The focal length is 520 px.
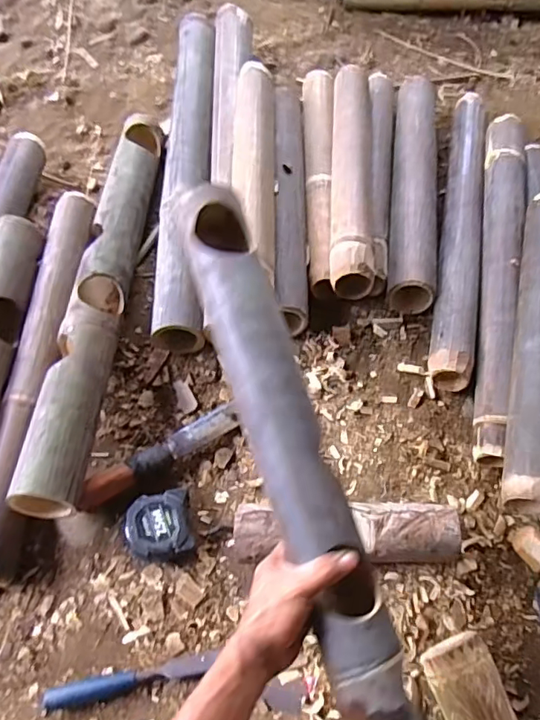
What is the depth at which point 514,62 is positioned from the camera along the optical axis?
3.633 ft

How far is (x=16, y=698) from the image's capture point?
23.60 inches

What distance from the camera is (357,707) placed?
0.387m

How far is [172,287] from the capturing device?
791 mm

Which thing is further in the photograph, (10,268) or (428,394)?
(10,268)

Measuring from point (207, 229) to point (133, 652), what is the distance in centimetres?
49.4

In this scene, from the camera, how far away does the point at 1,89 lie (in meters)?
1.180

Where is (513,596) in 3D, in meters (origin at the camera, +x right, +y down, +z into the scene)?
(0.301, 0.293, 0.579)

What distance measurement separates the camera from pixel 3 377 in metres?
0.761

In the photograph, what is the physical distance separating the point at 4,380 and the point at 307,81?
2.398ft

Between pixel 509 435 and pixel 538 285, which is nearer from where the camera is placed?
pixel 509 435

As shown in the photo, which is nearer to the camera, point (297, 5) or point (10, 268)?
point (10, 268)

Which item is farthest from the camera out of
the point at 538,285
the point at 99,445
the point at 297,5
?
the point at 297,5

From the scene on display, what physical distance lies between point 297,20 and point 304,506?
3.744 ft

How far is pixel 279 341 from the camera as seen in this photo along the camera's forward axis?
0.517 metres

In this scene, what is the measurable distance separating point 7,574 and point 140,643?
0.186 meters

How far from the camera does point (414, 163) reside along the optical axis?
880mm

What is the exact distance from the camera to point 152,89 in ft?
3.843

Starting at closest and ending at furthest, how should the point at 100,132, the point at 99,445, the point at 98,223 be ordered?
the point at 99,445 → the point at 98,223 → the point at 100,132

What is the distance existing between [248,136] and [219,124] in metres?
0.134

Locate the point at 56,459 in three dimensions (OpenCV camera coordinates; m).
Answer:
(-0.245, 0.121, 0.636)

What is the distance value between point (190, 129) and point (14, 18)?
61.5 centimetres

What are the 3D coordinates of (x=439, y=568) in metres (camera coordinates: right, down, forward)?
(0.214, 0.263, 0.605)
